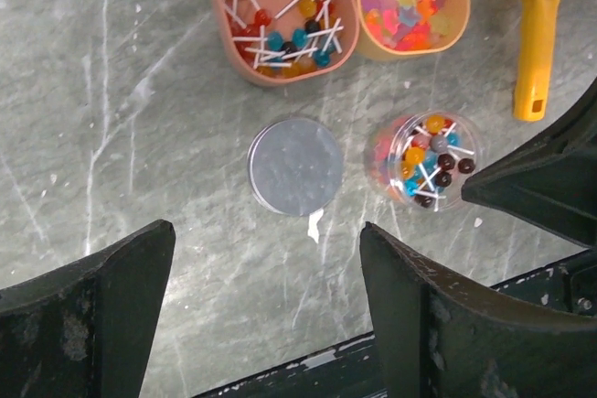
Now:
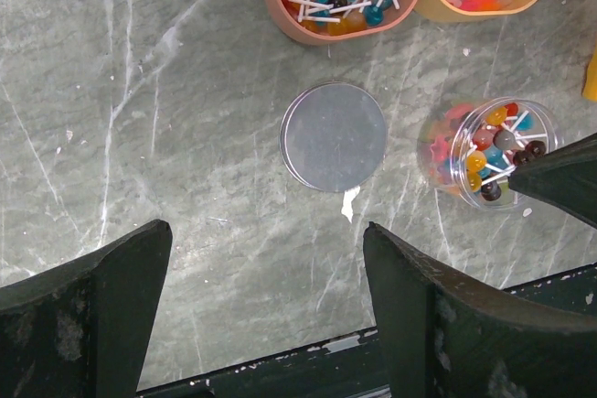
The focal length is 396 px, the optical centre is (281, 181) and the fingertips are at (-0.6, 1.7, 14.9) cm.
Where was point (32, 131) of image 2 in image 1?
[19, 177]
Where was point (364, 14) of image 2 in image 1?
[313, 58]
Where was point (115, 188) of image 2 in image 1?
[97, 225]
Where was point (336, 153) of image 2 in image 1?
[298, 181]
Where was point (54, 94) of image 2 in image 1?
[39, 143]
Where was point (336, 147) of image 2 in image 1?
[298, 175]
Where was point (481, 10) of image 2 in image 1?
[413, 49]
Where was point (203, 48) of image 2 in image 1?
[173, 95]
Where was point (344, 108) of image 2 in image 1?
[301, 140]
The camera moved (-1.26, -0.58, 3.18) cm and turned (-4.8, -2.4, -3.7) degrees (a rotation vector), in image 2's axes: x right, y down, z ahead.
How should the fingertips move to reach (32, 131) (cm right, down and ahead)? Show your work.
Same point in image 1: (19, 177)
Lens distortion: small, but the point shifts too little to triangulate reliably
Depth ≈ 26.5 cm
Right of the camera ≈ -16.9 cm
Down from the camera ≈ -3.4 cm
Offset = (right, down, depth) − fingertips = (-16.9, -3.4, 26.5) − (-0.6, 1.7, 14.9) = (-16.3, -5.1, 11.6) cm
Would closing now pinch that exact spot? no
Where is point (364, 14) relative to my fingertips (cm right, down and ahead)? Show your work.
Same point in image 1: (313, 58)
Lens distortion: small
Corrected for the turn = (313, 58) rotated by (4.8, 2.4, 3.7) degrees = (340, 23)
Disparity in x = 340 − 364 = -24 px
Pixels from centre = 340 − 281 = 59 px
Depth = (focal length × move right − pixels from centre × move ahead) ÷ disparity = (396 × (-1.26) − 59 × 3.18) ÷ (-24) = (-498.96 − 187.62) ÷ (-24) = -686.58 ÷ (-24) = 28.6 cm
Right of the camera = (x − centre x) × depth ÷ focal length = (364 − 281) × 28.6 ÷ 396 = 6.0 cm
Down from the camera = (y − centre y) × depth ÷ focal length = (14 − 181) × 28.6 ÷ 396 = -12.1 cm
Offset = (right, down, depth) − fingertips = (6.0, -12.1, 28.6) − (-0.6, 1.7, 14.9) = (6.6, -13.8, 13.7) cm
Would closing now pinch that exact spot? no
